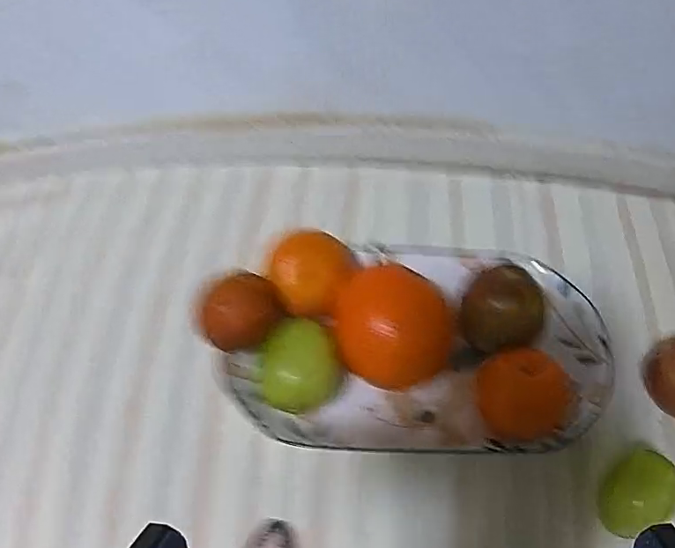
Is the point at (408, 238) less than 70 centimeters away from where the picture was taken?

Yes

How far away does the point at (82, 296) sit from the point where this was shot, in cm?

Measured from the camera, the point at (82, 296) is 43.0 centimeters away.

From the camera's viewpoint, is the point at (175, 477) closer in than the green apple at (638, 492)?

No

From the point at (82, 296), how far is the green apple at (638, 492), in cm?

A string stretched from the point at (82, 296) to the green apple at (638, 492) would measure 44.9 centimeters.

